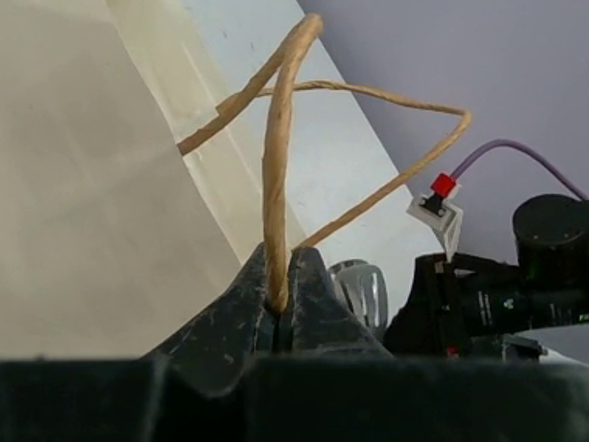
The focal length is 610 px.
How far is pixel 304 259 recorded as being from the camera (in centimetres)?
13.3

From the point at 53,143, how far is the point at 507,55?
739 mm

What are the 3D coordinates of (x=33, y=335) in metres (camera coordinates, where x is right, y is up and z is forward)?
(-0.087, -0.038, 0.208)

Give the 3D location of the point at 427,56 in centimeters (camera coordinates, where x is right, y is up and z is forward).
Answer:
(19.5, 24.2, 87.8)

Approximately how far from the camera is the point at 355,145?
2.815 feet

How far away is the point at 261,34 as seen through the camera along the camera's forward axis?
819 mm

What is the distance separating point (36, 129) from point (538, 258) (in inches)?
15.33

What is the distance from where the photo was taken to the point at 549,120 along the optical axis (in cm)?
80.6

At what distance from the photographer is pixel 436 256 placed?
537 mm

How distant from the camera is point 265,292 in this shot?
0.11 m

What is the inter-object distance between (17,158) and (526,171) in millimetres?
762

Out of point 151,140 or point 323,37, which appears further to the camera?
point 323,37

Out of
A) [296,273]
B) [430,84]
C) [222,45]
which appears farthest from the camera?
[430,84]

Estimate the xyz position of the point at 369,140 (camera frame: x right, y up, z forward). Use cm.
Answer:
(11.1, 11.9, 89.1)

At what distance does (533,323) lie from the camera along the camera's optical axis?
51.5 centimetres

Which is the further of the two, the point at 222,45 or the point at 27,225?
the point at 222,45

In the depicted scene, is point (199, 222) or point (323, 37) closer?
point (199, 222)

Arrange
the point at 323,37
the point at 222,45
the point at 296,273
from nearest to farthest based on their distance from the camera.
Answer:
the point at 296,273 < the point at 222,45 < the point at 323,37

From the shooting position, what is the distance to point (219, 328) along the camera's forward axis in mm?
94

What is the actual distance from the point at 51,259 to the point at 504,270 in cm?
41.5

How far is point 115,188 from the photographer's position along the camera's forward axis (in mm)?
210

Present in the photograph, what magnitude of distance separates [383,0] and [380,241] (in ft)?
1.21

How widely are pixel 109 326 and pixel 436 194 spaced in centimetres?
38.3
